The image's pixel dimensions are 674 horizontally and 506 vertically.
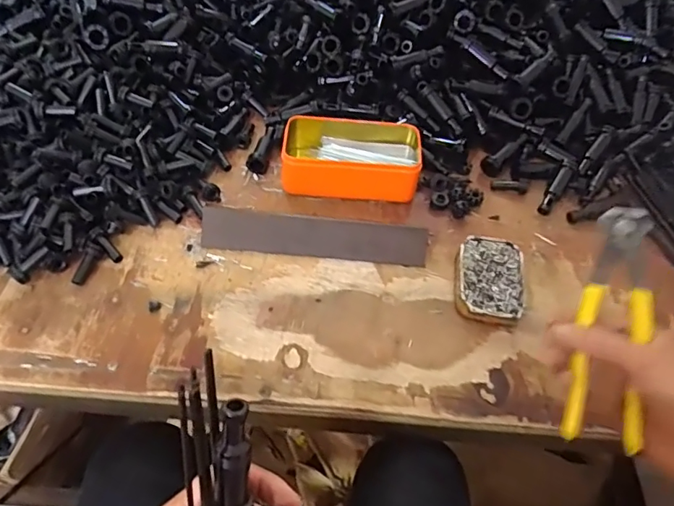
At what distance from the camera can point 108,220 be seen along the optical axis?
0.488 metres

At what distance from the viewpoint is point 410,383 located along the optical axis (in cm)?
43.0

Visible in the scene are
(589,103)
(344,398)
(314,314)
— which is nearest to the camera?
(344,398)

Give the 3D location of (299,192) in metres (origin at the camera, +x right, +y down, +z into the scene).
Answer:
(-0.040, -0.064, 0.547)

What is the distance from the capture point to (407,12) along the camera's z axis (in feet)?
2.026

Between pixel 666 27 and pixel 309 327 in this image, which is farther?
pixel 666 27

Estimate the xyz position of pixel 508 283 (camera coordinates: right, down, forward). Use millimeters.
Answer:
(159, 28, 478)

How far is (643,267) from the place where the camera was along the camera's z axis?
0.518 meters

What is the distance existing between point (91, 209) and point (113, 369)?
158mm

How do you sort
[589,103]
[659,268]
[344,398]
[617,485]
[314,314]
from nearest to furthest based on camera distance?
[344,398] → [314,314] → [659,268] → [589,103] → [617,485]

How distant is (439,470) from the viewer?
1.473 ft

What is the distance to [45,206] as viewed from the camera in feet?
1.556

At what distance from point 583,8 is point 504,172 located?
0.238m

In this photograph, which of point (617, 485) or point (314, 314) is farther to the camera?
point (617, 485)

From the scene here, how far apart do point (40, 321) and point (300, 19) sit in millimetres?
450

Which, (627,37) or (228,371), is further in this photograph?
(627,37)

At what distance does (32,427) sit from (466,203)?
81.7 centimetres

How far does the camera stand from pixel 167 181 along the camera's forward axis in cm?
52.0

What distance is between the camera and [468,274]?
478 mm

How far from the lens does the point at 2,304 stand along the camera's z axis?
1.464 ft

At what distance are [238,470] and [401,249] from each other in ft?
0.955

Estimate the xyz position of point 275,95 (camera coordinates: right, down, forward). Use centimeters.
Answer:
(-7.5, -19.2, 62.6)

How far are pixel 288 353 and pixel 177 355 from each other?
0.302ft
